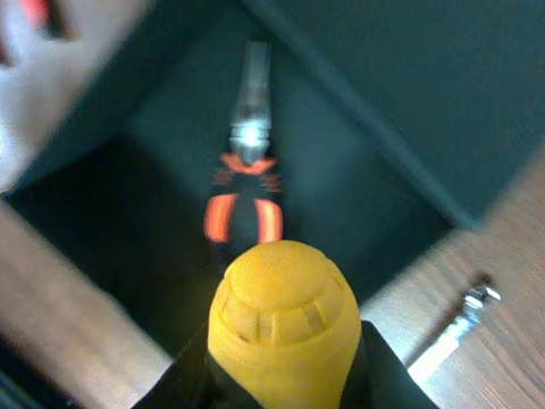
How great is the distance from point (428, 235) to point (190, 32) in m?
0.20

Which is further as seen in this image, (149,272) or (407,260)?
(149,272)

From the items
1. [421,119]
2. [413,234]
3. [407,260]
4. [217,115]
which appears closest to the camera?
[421,119]

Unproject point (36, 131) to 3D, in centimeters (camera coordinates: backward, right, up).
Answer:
(-30.0, -18.8, 5.8)

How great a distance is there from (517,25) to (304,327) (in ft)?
0.72

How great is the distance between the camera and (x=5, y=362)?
0.35m

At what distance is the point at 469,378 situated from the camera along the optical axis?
0.28 metres

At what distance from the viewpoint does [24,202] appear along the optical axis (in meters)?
0.23

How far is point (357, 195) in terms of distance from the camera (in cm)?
26.4

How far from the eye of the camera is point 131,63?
0.699 ft

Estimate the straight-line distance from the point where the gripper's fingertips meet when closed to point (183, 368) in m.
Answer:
0.03

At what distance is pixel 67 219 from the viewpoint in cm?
25.4

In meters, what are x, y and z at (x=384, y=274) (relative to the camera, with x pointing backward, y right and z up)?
(-0.217, 0.067, -0.042)

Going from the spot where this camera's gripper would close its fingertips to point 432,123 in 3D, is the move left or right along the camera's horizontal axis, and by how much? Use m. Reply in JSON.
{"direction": "right", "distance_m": 0.075}

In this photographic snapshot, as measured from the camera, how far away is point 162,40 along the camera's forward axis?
0.22m

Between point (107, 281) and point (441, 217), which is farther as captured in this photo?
point (107, 281)

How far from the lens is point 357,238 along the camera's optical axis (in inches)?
10.65

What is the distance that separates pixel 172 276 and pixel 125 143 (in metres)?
0.11

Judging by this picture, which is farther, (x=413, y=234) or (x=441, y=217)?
(x=413, y=234)

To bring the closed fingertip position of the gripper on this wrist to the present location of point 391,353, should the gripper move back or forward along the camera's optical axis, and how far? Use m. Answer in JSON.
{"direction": "back", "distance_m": 0.023}

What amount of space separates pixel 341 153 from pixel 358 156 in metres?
0.01

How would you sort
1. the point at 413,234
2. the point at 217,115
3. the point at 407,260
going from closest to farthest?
the point at 407,260 → the point at 413,234 → the point at 217,115

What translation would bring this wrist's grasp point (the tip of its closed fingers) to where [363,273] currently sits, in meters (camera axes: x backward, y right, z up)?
(-0.154, 0.059, -0.012)

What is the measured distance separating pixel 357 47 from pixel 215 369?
0.16 m

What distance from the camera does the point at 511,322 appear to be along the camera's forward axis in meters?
0.27

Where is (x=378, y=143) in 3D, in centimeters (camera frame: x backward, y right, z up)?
(-25.3, 7.4, 4.2)

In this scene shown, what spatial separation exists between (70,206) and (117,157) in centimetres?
5.0
